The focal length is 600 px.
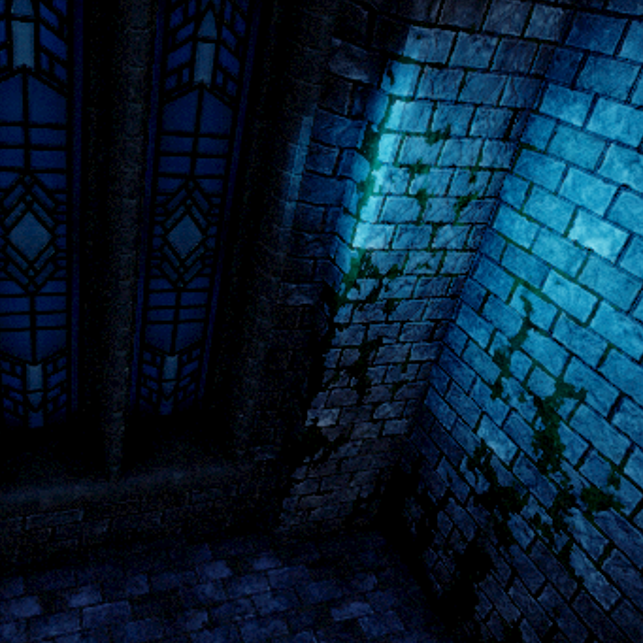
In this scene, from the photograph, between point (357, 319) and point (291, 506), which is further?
point (291, 506)

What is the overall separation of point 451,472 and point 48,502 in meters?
3.04

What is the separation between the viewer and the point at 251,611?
4.67 m

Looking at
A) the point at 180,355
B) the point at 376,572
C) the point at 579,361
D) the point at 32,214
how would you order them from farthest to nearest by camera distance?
the point at 376,572 > the point at 180,355 > the point at 579,361 > the point at 32,214

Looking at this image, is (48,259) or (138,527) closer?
(48,259)

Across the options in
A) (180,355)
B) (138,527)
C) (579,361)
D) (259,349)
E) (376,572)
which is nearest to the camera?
(579,361)

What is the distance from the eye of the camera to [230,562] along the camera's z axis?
196 inches

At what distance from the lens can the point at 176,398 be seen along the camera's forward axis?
15.5 ft

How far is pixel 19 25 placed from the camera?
294 centimetres

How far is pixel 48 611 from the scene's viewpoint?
420 cm

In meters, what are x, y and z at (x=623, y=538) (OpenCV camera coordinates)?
(1.63, 1.20, 3.64)

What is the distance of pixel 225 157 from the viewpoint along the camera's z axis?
12.6ft

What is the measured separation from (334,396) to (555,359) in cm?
148

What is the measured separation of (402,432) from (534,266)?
177cm

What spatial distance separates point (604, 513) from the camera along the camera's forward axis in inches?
147

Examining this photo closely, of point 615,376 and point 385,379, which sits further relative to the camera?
point 385,379

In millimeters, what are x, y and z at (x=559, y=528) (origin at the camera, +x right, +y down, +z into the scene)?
(1430, 1289, 4015)

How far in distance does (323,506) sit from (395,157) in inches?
119

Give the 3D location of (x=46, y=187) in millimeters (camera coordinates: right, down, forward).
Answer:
(-1666, -806, 3418)

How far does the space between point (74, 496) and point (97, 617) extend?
936 mm

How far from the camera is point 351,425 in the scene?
189 inches

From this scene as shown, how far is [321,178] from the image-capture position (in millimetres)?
3816

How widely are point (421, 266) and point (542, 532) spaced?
6.15ft
